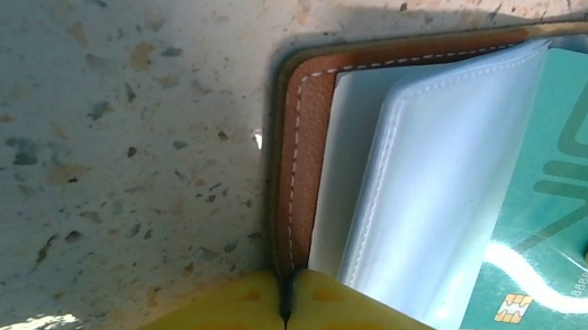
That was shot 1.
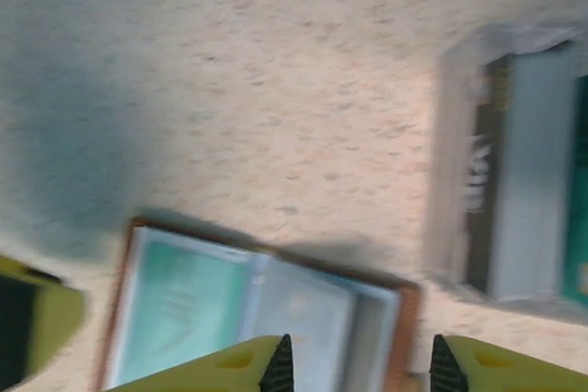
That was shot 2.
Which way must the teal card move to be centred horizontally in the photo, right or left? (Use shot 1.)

left

